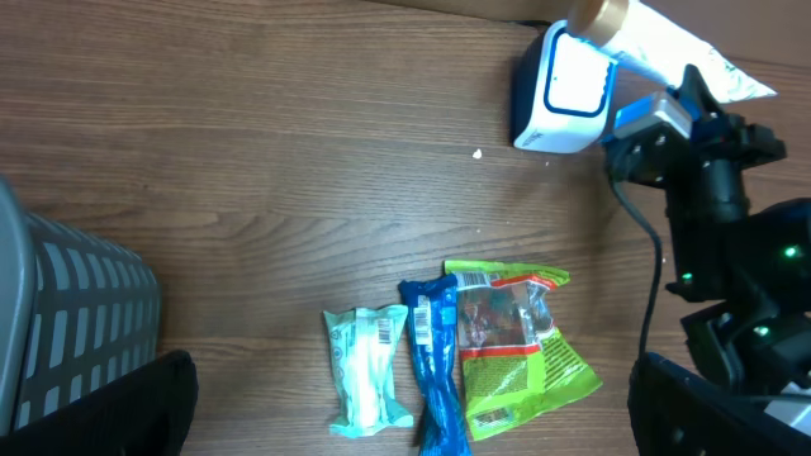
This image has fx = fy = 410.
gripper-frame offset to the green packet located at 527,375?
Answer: right 123mm, then down 246mm, then forward 240mm
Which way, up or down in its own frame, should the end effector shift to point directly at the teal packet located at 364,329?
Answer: down
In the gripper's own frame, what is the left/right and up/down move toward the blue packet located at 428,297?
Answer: right 22mm, then down 177mm
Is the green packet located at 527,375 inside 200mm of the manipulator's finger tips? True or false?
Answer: false
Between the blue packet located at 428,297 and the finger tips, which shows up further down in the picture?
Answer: the finger tips
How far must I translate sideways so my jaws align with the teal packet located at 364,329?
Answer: left 42mm
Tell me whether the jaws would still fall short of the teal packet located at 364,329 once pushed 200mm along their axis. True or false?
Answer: true
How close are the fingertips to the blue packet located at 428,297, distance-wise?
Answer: 331mm
